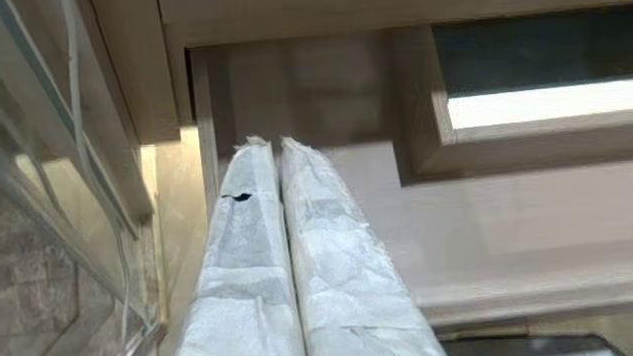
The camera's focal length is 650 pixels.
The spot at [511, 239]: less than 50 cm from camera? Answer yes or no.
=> no
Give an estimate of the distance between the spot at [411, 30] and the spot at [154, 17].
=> approx. 33.3 cm
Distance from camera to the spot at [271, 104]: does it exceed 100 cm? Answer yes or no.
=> no
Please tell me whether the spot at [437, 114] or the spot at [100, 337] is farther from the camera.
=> the spot at [100, 337]
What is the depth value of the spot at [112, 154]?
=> approx. 72.0 cm
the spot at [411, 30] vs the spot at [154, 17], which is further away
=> the spot at [411, 30]
